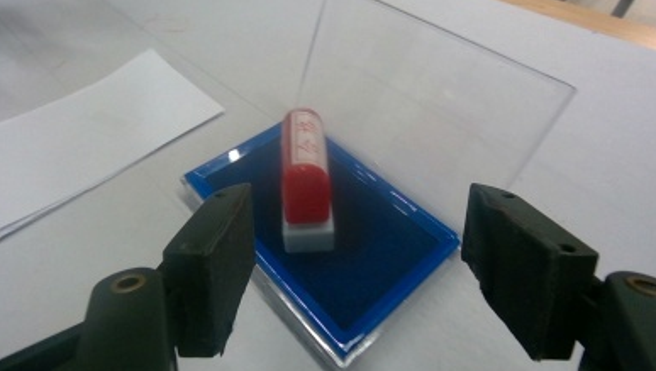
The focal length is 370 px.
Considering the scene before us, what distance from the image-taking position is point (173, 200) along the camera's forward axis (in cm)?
21.7

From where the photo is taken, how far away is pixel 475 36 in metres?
0.349

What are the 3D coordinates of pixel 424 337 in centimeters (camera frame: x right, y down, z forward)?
(4.4, 7.0, 16.8)

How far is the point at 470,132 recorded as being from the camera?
25.3 centimetres

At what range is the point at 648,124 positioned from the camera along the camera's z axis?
26.7 centimetres

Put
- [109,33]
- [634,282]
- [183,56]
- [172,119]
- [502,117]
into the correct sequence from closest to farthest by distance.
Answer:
[634,282] < [502,117] < [172,119] < [183,56] < [109,33]

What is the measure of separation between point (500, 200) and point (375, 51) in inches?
7.94

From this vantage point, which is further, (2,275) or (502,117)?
(502,117)

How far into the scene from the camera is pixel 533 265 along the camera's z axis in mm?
73

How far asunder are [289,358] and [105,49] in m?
0.320

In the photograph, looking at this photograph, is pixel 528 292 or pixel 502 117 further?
pixel 502 117

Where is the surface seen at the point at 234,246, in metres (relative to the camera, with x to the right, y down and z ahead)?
(-0.021, 0.014, 0.083)

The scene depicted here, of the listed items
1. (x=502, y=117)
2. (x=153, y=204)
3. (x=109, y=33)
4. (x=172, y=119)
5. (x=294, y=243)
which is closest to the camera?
(x=294, y=243)

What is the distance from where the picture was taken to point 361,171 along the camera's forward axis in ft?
0.693

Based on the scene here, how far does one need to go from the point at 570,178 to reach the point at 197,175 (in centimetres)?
22.8

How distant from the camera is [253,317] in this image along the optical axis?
17.3 cm

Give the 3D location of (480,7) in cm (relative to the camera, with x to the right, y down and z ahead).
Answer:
(16.1, -18.8, 38.9)

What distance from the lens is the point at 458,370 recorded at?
0.523 feet

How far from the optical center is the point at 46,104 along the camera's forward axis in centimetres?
27.8

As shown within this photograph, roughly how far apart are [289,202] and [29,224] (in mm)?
159

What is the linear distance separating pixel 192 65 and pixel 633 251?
33.5 cm

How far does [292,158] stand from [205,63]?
0.209 meters
